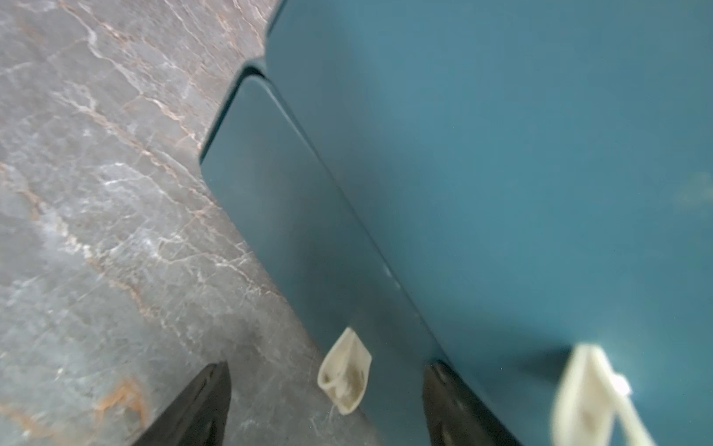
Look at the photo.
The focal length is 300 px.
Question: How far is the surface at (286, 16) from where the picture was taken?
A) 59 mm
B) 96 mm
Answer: A)

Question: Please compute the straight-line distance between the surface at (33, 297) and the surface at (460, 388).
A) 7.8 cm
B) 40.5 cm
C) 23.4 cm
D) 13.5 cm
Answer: D)

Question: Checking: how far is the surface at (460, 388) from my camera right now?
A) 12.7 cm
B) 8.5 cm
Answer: B)

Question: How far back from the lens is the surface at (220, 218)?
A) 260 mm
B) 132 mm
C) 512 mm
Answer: B)

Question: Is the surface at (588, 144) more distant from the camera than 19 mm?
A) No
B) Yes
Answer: B)

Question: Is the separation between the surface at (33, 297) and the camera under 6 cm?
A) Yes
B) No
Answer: B)

